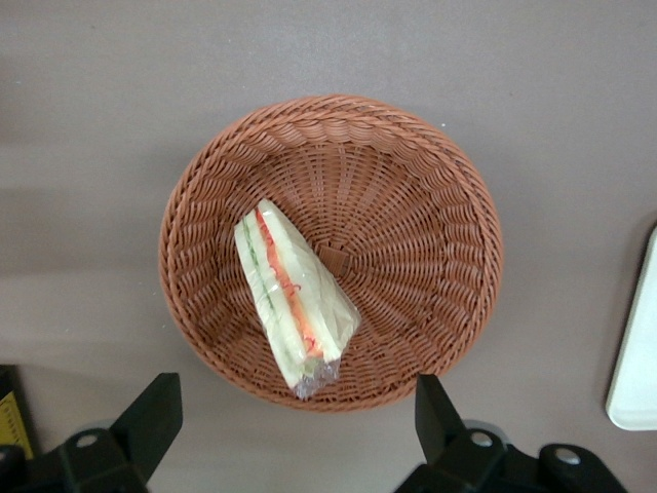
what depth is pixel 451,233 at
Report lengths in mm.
366
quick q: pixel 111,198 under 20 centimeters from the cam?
No
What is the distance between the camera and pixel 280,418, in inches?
18.4
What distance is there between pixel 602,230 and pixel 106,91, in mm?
476
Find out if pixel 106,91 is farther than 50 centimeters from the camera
No
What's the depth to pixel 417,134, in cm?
29.6
